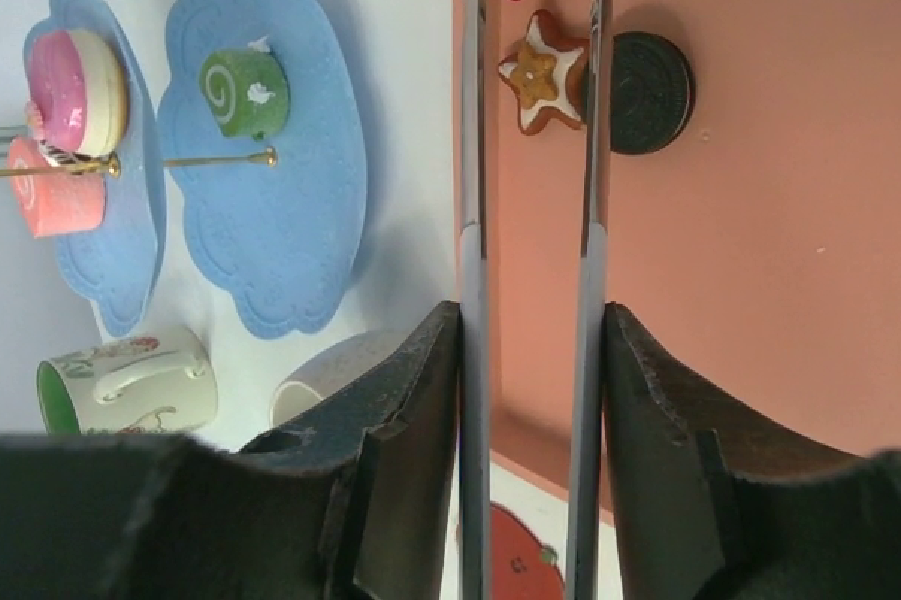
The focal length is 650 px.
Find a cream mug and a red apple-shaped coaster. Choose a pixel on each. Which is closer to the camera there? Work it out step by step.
Cream mug: at (129, 387), depth: about 53.1 cm
Red apple-shaped coaster: at (516, 566), depth: about 37.8 cm
Depths: 37.8 < 53.1
Closer: red apple-shaped coaster
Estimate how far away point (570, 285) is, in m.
0.298
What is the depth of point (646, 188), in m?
0.265
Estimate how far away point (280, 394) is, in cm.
34.4
